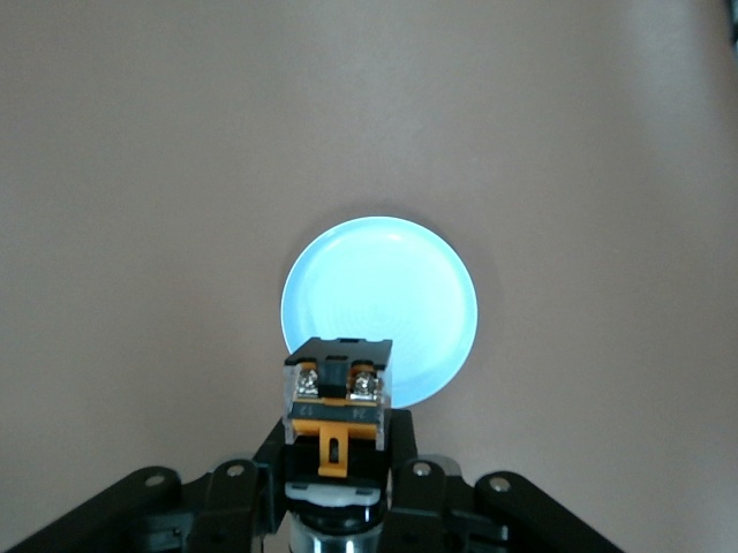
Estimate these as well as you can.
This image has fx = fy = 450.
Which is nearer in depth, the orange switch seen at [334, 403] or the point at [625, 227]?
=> the orange switch seen at [334, 403]
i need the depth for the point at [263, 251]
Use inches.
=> about 17.2 in
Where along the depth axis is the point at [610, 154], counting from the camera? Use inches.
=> about 16.6 in
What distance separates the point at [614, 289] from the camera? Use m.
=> about 0.435 m
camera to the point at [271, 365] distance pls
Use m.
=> about 0.450 m
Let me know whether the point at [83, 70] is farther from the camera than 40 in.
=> no
